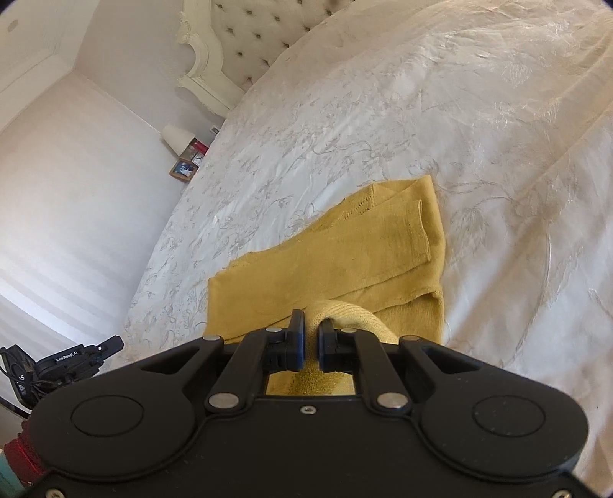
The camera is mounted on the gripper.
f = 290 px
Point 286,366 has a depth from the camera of 10 cm.
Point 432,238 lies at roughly 25 cm from the camera.
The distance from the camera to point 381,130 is 39 cm.
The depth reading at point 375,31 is 61 cm.
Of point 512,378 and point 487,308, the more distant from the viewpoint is point 487,308.
